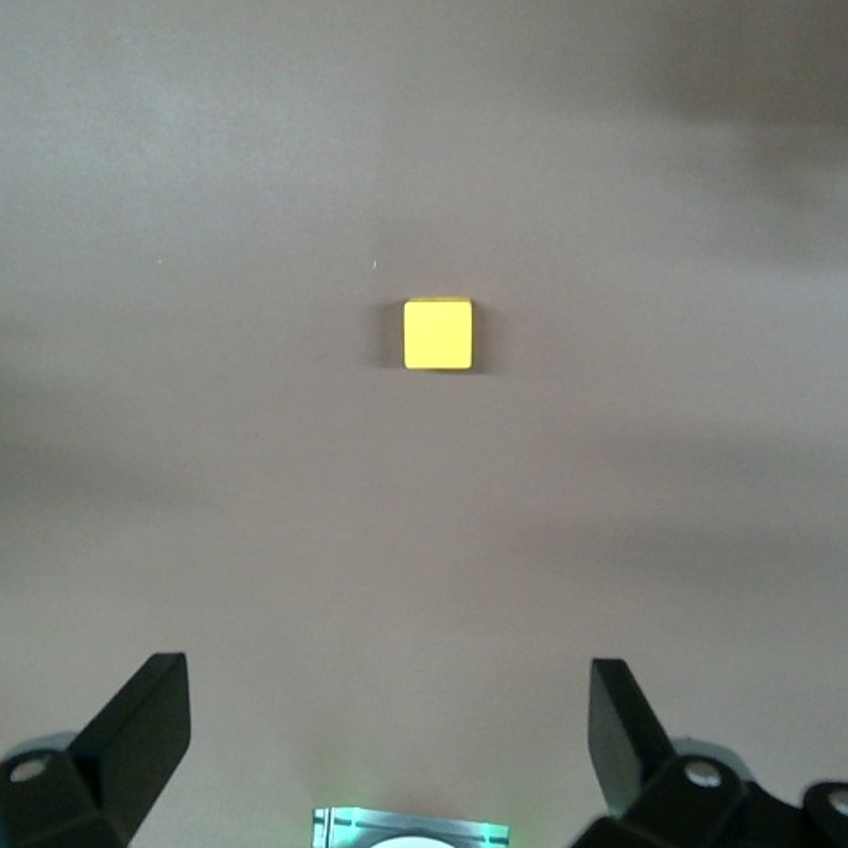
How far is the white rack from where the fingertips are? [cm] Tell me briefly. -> There isn't a white rack in this view.
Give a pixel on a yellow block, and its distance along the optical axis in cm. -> (437, 334), 48.7 cm
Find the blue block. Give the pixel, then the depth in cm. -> I'd need a view that shows the blue block, and this one doesn't.
